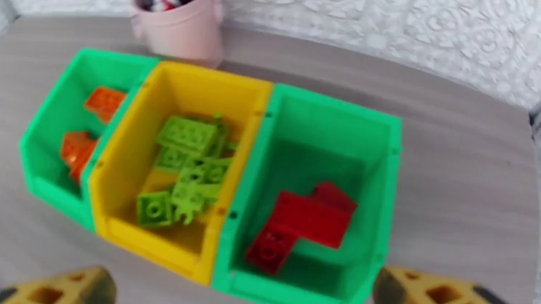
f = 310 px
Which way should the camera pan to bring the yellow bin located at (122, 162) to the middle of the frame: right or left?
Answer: left
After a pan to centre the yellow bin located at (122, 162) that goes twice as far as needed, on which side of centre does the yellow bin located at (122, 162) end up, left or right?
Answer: right
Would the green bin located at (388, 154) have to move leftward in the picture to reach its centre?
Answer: yes
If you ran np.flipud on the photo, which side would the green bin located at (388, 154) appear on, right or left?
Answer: right
